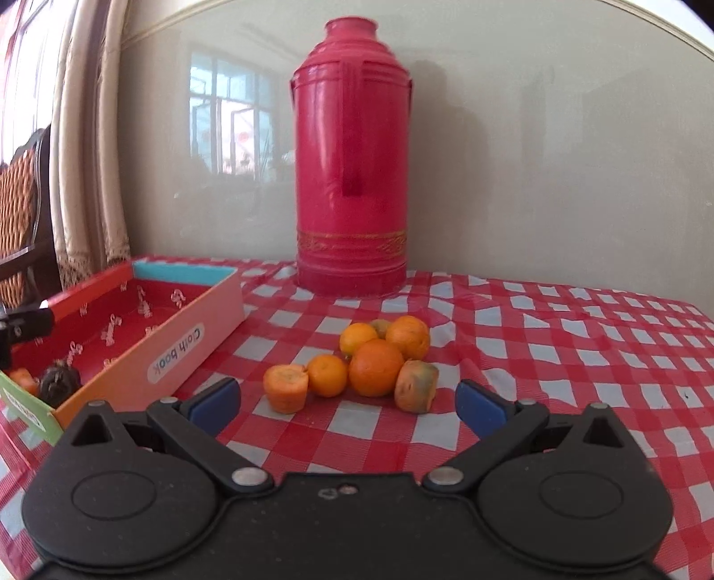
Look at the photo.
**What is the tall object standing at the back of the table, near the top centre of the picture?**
It is a large red thermos flask.

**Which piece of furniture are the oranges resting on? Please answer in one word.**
Table

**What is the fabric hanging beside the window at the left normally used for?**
It is normally used to cover a window and block light or provide privacy.

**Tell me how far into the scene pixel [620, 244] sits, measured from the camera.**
It's roughly 0.417 metres from the lens.

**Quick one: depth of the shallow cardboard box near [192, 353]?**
The shallow cardboard box near [192, 353] sits about 0.255 metres away.

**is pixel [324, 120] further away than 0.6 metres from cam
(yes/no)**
No.

